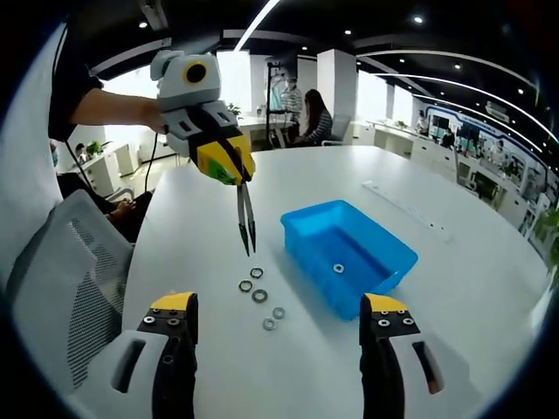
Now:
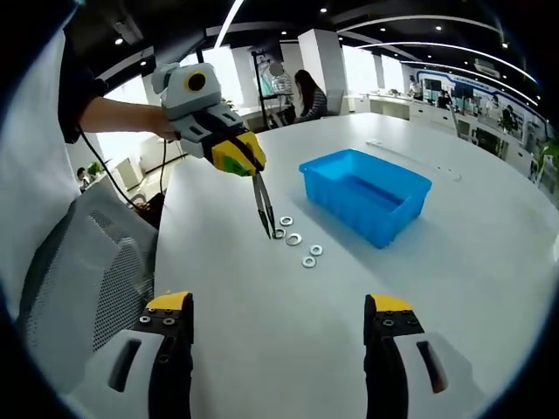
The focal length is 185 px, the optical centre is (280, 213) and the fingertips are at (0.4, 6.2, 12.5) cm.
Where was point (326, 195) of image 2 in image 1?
[302, 254]
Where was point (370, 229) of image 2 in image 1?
[339, 301]
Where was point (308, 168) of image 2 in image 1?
[290, 220]
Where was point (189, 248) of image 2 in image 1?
[161, 275]
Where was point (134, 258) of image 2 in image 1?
[109, 275]
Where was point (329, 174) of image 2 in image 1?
[312, 227]
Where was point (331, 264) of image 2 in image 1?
[291, 330]
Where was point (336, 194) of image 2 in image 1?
[312, 255]
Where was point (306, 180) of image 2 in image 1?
[286, 231]
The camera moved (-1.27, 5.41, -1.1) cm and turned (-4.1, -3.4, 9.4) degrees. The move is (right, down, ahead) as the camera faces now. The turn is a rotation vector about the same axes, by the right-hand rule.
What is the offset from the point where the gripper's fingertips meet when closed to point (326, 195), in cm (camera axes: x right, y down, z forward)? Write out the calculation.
Same point in image 1: (302, 254)
Lens distortion: small
Without the rotation = (302, 254) rotated by (4.1, 3.4, -9.4) degrees = (318, 236)
Parallax in y = 236 - 195 = 41 px
Pixels from centre = 236 - 213 = 23 px
Depth = (focal length * move down - pixels from centre * move ahead) / parallax = (185 * 5.41 - 23 * (-1.1)) / 41 = (1000.85 - (-25.3)) / 41 = 1026.15 / 41 = 25.0 cm
Right of the camera = (x - centre x) * depth / focal length = (326 - 280) * 25.0 / 185 = 6.2 cm
Down from the camera = (y - centre y) * depth / focal length = (195 - 213) * 25.0 / 185 = -2.4 cm
Offset = (right, down, depth) - fingertips = (6.2, -2.4, 25.0) - (0.4, 6.2, 12.5) = (5.8, -8.6, 12.5) cm
Would closing now pinch that exact spot? no
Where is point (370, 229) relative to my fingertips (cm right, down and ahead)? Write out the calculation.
Same point in image 1: (339, 301)
Lens distortion: too large to triangulate
Depth by eye: about 18.7 cm
Right of the camera: about 10.0 cm
Down from the camera: about 1.8 cm
Offset = (right, down, depth) - fingertips = (10.0, 1.8, 18.7) - (0.4, 6.2, 12.5) = (9.6, -4.4, 6.2) cm
Would closing now pinch that exact spot? no
